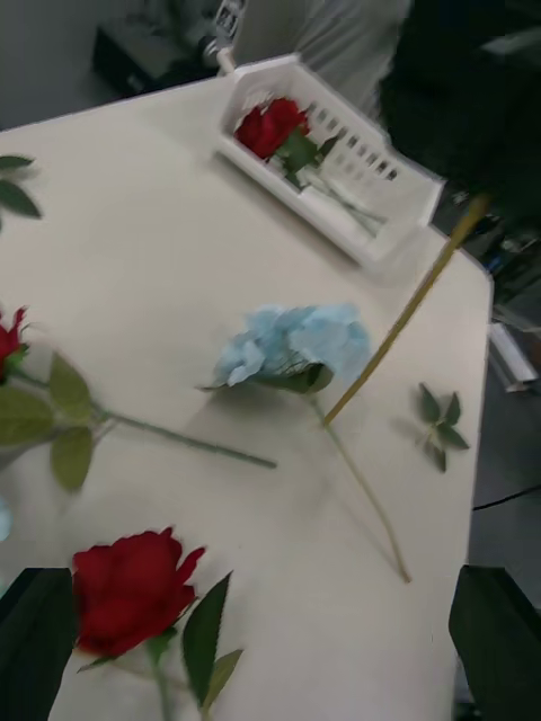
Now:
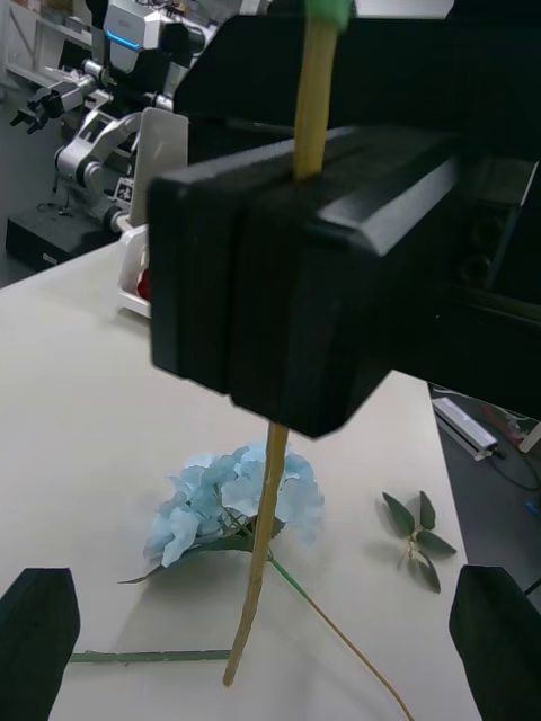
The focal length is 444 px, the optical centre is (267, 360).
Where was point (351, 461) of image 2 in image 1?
[398, 349]
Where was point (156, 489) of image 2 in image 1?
[227, 325]
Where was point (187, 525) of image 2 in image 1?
[254, 357]
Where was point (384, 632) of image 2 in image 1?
[391, 486]
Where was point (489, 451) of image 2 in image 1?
[524, 386]
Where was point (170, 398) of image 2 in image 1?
[250, 250]
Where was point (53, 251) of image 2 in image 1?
[140, 75]
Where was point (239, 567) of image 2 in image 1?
[285, 405]
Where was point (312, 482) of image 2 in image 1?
[368, 351]
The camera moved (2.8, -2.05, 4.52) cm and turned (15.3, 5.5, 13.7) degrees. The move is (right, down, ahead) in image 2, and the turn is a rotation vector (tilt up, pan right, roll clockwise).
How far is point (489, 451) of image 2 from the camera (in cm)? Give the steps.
Same point in image 1: (524, 386)
Lens distortion: small
With the camera's turn undone = (524, 386) rotated by (-15.3, -5.5, -13.7) degrees = (490, 447)
Shift in y = 447 − 451 = -4 px, too small to triangulate
Estimated depth ≈ 241.3 cm
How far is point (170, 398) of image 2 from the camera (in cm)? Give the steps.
Same point in image 1: (250, 250)
Lens distortion: small
With the camera's turn undone = (250, 250) rotated by (-15.3, -5.5, -13.7) degrees = (197, 381)
Shift in x = 197 − 170 = 27 px
Pixels from centre = 197 − 267 = -70 px
Depth = (focal length × move right − pixels from centre × move ahead) ÷ shift = (444 × 2.8 − (-70) × 4.52) ÷ 27 = (1243.2 − (-316.4)) ÷ 27 = 1559.6 ÷ 27 = 57.8 cm
